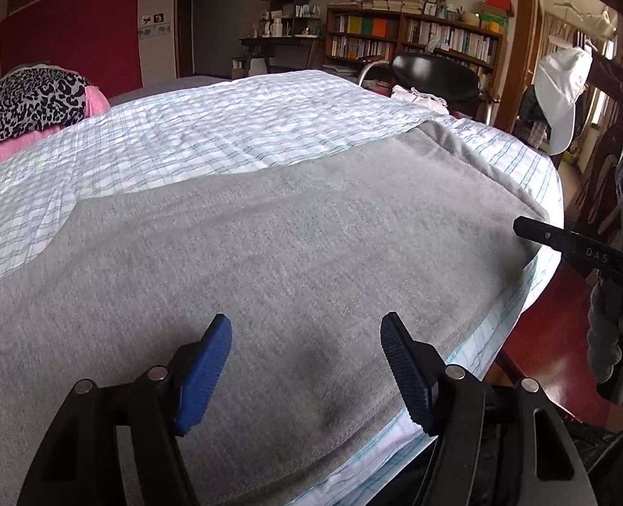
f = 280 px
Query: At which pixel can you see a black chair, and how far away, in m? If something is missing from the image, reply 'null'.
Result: [436, 73], 0.97 meters
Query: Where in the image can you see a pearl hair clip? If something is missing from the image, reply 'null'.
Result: null
